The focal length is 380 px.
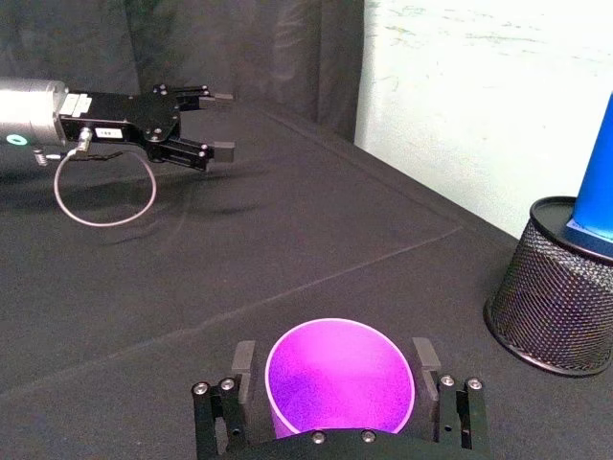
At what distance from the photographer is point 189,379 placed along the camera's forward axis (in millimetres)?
245

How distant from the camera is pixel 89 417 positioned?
222mm

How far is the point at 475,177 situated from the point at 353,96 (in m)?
0.36

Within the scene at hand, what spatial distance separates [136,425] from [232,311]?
10.2 centimetres

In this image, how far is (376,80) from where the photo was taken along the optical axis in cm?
96.0

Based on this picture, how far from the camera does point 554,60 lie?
57.7cm

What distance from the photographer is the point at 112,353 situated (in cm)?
26.0

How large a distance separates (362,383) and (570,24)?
0.64m

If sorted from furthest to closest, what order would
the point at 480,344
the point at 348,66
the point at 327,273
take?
the point at 348,66 > the point at 327,273 > the point at 480,344

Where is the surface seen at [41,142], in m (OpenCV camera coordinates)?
(-0.233, -0.078, 0.329)

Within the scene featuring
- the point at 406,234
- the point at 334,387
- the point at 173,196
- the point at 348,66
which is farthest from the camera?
the point at 348,66

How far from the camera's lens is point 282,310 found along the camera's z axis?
0.992ft

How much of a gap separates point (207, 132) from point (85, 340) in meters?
0.46

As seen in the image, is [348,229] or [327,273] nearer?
[327,273]

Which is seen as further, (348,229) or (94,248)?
(348,229)

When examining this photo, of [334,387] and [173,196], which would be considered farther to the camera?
[173,196]

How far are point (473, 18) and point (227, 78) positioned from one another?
495 millimetres

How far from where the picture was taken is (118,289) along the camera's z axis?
31.4cm

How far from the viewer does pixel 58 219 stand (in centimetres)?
39.8

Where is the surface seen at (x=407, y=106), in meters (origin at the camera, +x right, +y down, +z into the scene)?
(0.240, -0.292, 0.887)

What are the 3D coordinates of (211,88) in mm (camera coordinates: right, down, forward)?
(-203, -305, 806)

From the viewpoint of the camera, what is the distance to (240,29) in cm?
76.4

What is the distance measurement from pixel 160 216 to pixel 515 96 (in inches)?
23.97
